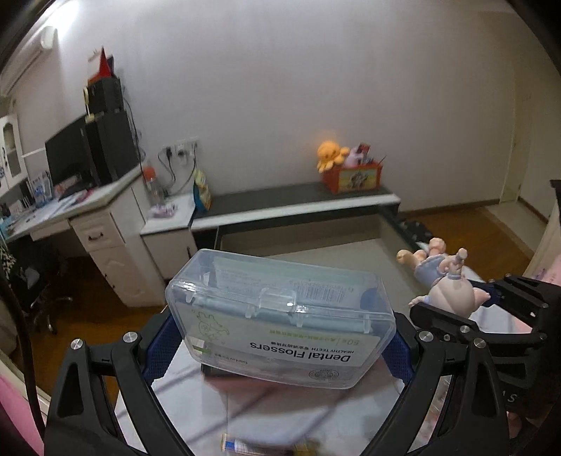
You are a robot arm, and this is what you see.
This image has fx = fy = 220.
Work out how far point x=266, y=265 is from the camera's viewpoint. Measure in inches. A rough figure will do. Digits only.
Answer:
4
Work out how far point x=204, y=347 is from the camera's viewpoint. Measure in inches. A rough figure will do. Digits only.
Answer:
3
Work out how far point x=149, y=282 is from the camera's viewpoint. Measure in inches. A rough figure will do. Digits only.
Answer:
39
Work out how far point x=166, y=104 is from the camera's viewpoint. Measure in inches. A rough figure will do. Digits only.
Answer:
38
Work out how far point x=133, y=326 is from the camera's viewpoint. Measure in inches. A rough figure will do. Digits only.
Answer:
37
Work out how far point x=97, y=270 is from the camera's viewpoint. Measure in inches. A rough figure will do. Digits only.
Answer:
52
